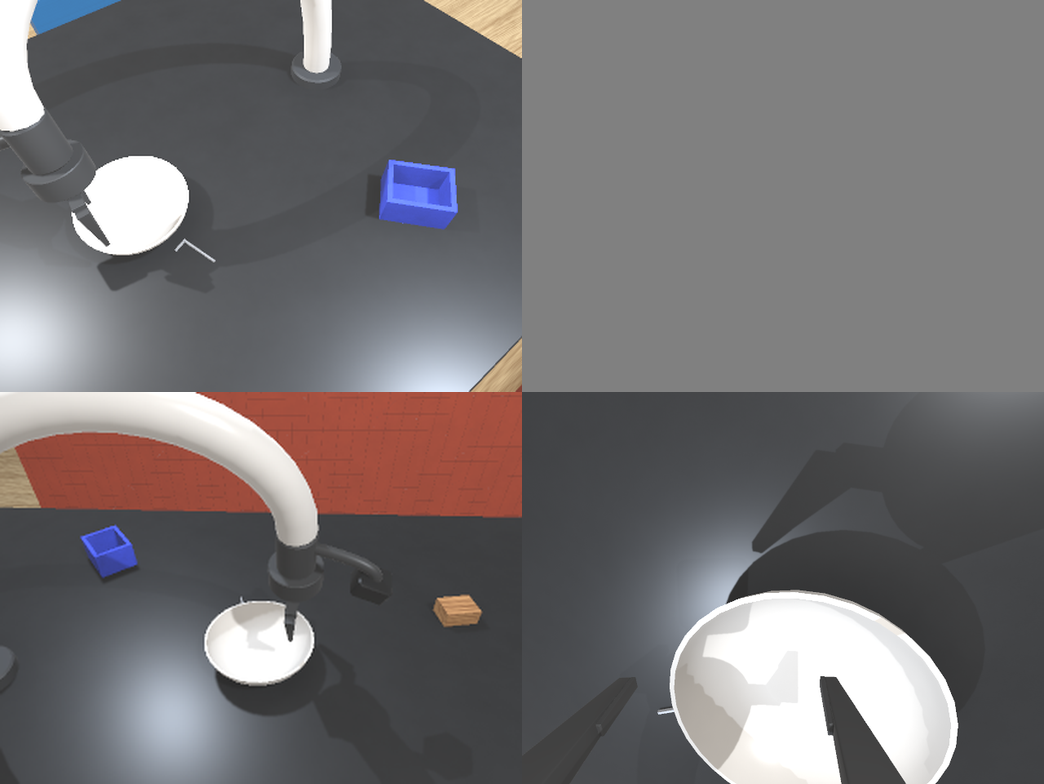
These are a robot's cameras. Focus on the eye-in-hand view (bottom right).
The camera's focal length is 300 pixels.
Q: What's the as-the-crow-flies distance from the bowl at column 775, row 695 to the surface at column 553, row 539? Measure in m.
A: ~0.192 metres
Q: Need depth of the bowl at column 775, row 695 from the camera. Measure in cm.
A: ~21.1 centimetres
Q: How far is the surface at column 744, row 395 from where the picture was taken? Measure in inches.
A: ~5.8 inches
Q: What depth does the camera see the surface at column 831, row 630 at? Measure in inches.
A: ~7.1 inches
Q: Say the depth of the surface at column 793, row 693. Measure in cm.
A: ~20.7 centimetres
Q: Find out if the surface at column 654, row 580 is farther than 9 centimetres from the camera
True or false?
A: true
